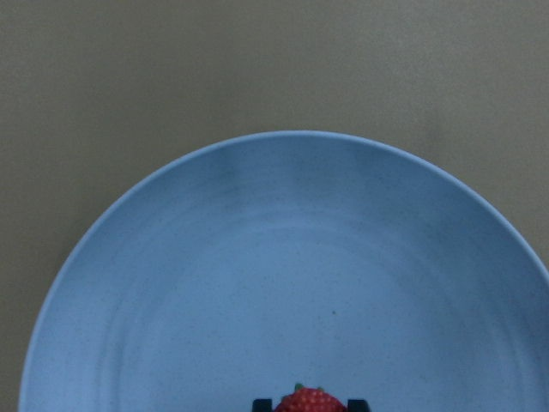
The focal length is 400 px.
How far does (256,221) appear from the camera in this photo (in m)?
0.19

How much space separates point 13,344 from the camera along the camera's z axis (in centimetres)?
19.3

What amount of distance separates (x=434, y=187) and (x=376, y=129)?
1.82 inches

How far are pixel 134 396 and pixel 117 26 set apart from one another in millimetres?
190

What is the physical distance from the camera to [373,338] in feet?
0.58

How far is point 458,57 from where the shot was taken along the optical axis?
20.0cm

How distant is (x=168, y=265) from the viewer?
18.4 cm

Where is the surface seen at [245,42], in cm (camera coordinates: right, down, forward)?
(-1.6, -8.6, 21.0)

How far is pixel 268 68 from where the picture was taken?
0.21 meters

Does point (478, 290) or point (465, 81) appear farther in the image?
point (465, 81)

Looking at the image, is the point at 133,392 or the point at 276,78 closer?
the point at 133,392

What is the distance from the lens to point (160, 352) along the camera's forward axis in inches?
7.19

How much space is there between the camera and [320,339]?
0.18 metres

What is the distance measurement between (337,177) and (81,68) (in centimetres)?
15.2

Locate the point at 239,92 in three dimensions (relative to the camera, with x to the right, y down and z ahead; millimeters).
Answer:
(-19, -58, 206)

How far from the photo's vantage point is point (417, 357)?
0.17 metres

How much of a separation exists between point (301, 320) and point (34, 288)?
0.437 feet

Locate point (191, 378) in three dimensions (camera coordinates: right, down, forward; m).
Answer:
(-0.038, 0.079, 0.181)

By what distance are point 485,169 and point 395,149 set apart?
0.06 m

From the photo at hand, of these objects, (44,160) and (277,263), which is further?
(44,160)

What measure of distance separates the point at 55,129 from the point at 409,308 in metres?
0.20
